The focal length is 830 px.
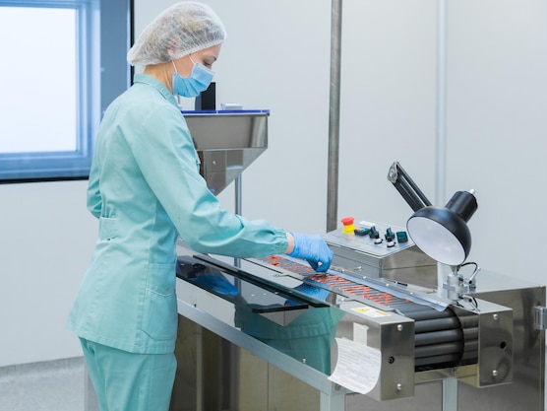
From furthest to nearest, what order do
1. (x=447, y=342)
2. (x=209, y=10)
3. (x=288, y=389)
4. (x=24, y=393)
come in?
(x=24, y=393)
(x=288, y=389)
(x=209, y=10)
(x=447, y=342)

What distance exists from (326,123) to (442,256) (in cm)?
248

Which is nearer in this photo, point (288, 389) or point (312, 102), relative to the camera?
point (288, 389)

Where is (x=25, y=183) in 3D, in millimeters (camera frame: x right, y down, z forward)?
(-1048, -91, 3476)

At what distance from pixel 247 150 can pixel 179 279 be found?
0.43 metres

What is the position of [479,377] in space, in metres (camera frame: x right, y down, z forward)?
(0.37, 0.31, 1.49)

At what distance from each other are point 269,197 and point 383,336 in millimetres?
2595

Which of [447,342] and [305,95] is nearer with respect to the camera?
[447,342]

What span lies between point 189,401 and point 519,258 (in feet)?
6.46

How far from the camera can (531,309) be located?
6.23ft

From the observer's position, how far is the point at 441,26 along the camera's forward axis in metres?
4.22

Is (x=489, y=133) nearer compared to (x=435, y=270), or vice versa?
(x=435, y=270)

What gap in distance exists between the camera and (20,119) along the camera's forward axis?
348 cm

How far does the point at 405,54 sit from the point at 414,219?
110 inches

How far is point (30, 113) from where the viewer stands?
3496mm

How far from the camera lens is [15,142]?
3.49 metres

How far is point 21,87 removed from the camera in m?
3.47

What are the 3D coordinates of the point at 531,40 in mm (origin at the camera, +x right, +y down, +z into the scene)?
(1171, -745, 3747)

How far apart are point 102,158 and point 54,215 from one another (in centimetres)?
186

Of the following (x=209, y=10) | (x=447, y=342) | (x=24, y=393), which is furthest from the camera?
(x=24, y=393)

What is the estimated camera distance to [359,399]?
189 centimetres

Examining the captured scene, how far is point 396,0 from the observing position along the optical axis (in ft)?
13.7

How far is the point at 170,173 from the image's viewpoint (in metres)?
1.61
